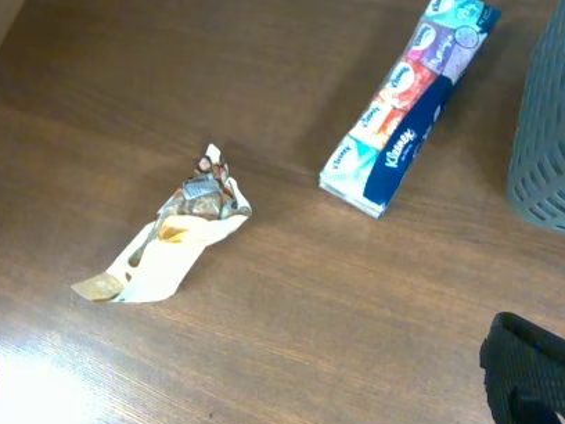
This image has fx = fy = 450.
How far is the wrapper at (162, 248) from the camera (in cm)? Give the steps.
True span ≈ 17.1 cm
Edges: (111, 301), (232, 178)
Span in pixels = √((232 − 111)² + (301 − 178)²) = 173 px
Distance from the camera = focal length × true span ÷ span in pixels = 450 × 17.1 ÷ 173 = 44.5 cm
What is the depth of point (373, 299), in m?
0.467
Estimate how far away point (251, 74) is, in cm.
57.1
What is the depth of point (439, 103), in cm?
46.6
